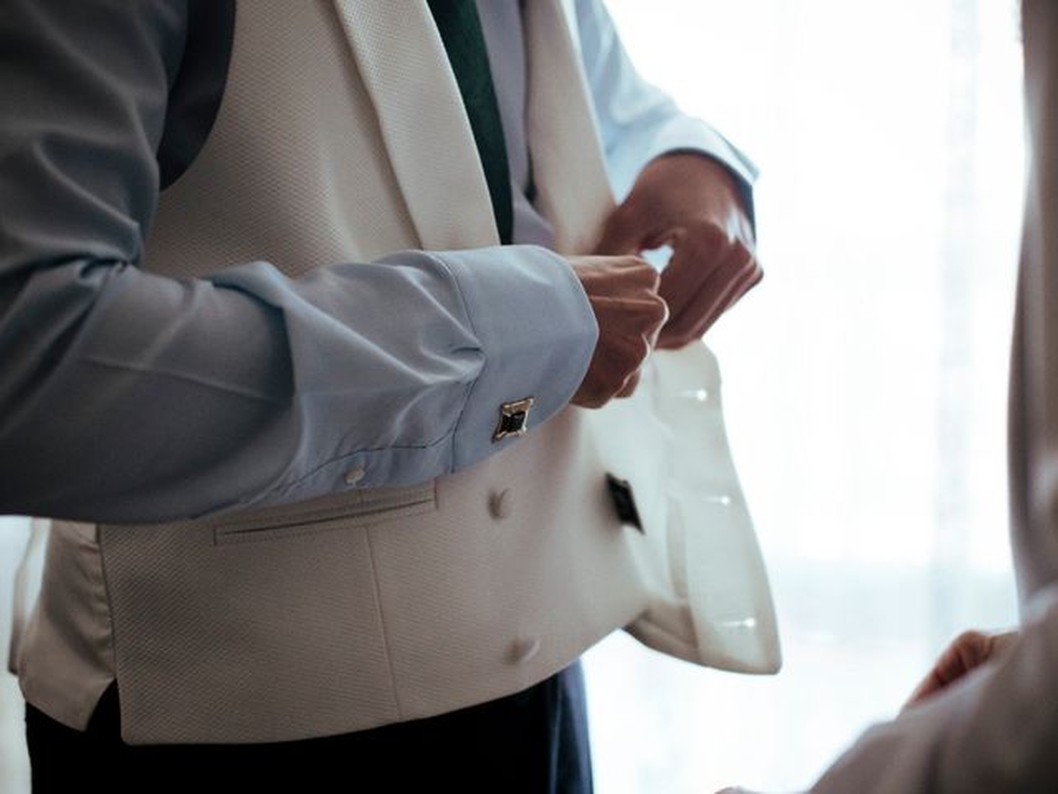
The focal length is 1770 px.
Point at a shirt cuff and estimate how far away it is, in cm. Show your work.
Position in the image: (519, 343)
Opposite edges: (501, 449), (533, 247)
Apparent span = √((533 − 501)² + (449 − 247)²) = 205 px
Physical span ≈ 10.6 cm
Depth = focal length × physical span / apparent span = 1770 × 10.6 / 205 = 91.5 cm
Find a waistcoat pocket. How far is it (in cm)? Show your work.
Position in the image: (328, 513)
Opposite edges: (214, 533), (435, 495)
Apparent span = √((435 − 214)² + (533 − 495)²) = 224 px
Physical span ≈ 12.0 cm
Depth = focal length × physical span / apparent span = 1770 × 12.0 / 224 = 94.8 cm
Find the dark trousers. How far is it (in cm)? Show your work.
Position in the image: (349, 758)
Opposite edges: (32, 763), (587, 743)
Apparent span = √((587 − 32)² + (763 − 743)²) = 555 px
Physical span ≈ 31.4 cm
Depth = focal length × physical span / apparent span = 1770 × 31.4 / 555 = 100.1 cm
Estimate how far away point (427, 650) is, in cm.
96.5
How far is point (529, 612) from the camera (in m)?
1.010
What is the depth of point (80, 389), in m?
0.815
